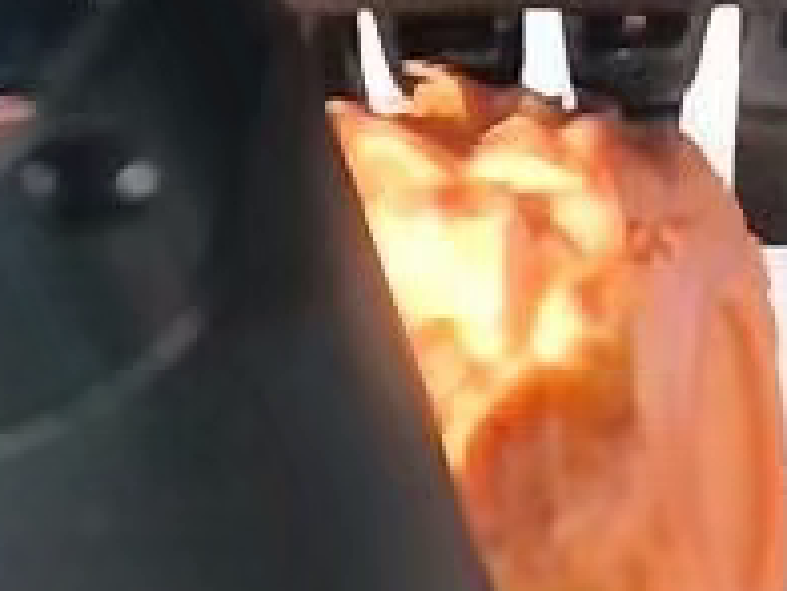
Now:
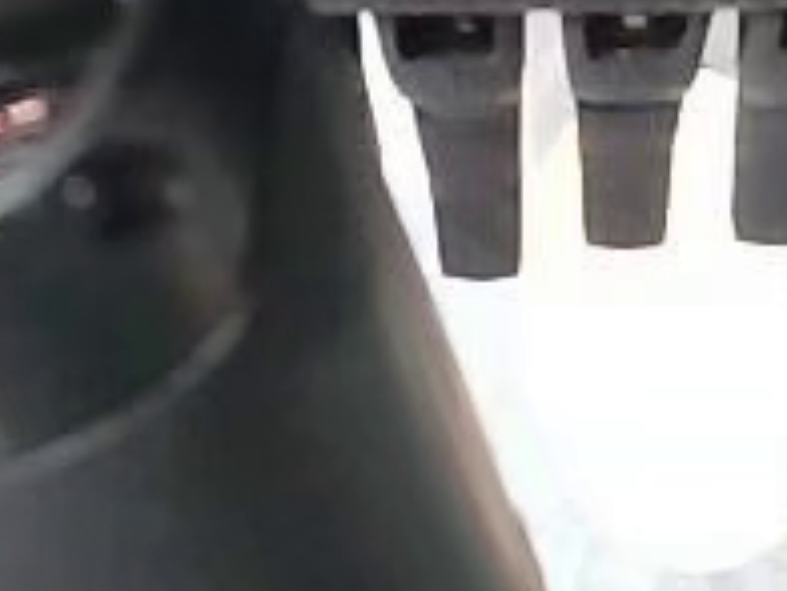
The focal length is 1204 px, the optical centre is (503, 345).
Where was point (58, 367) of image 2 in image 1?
on the gripper
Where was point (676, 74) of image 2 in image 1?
on the gripper
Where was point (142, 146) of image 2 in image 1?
on the gripper
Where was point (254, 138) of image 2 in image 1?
on the gripper
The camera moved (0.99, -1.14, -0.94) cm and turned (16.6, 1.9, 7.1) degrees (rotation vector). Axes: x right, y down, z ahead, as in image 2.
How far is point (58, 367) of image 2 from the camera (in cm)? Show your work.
In image 1: it moves with the camera, so can't triangulate
Depth ≈ 6.3 cm
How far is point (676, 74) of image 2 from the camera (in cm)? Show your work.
In image 1: it moves with the camera, so can't triangulate
Depth ≈ 13.7 cm
